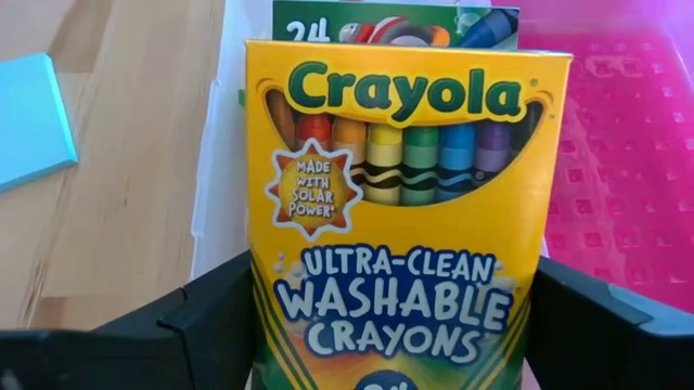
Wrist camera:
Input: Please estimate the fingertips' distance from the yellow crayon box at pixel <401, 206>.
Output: 1.6 inches
